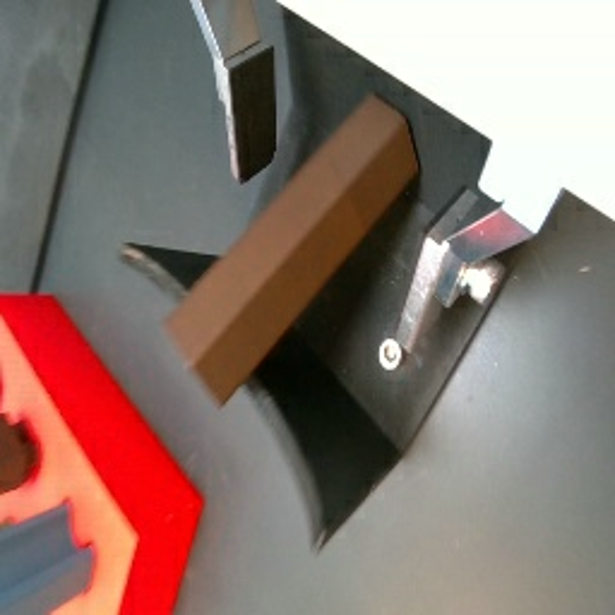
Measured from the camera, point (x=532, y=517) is 0.142 m away.
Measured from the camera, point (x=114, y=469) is 0.227 m away.
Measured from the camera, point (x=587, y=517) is 0.133 m away.
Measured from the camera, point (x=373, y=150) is 0.134 m away.
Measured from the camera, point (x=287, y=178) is 0.194 m away.
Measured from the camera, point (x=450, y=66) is 0.071 m away.
